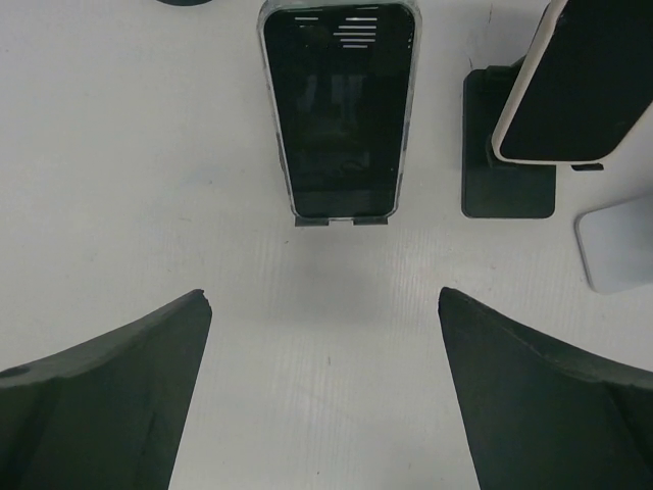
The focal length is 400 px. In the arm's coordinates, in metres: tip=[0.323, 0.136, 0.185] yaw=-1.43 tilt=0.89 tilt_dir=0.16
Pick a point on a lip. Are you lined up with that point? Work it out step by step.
Lip: at (369, 222)
Spot straight below the gripper: (332, 273)
Error right in the image ≈ 0.028 m
Error up in the image ≈ 0.038 m
Image right, in the arm's axes = (cos(yaw), sin(yaw)) = (cos(-1.43), sin(-1.43)) = (0.140, -0.990)
Image up, in the arm's axes = (-sin(yaw), cos(yaw)) = (0.990, 0.140)
Move = error right × image right + error up × image up = 0.028 × (0.140, -0.990) + 0.038 × (0.990, 0.140) = (0.042, -0.022) m
New position = tip + move = (0.323, 0.136) + (0.042, -0.022) = (0.365, 0.114) m
Distance to move = √(0.042² + (-0.022)²) = 0.047 m
Lined up (within 0.02 m)? 0.047 ≥ 0.02, so no
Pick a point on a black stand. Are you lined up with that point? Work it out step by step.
Black stand: at (508, 193)
Spot straight below the gripper: (332, 273)
Error right in the image ≈ 0.138 m
Error up in the image ≈ 0.061 m
Image right, in the arm's axes = (cos(yaw), sin(yaw)) = (cos(-1.43), sin(-1.43)) = (0.140, -0.990)
Image up, in the arm's axes = (-sin(yaw), cos(yaw)) = (0.990, 0.140)
Move = error right × image right + error up × image up = 0.138 × (0.140, -0.990) + 0.061 × (0.990, 0.140) = (0.080, -0.128) m
New position = tip + move = (0.323, 0.136) + (0.080, -0.128) = (0.403, 0.008) m
Distance to move = √(0.080² + (-0.128)²) = 0.151 m
Lined up (within 0.02 m)? 0.151 ≥ 0.02, so no
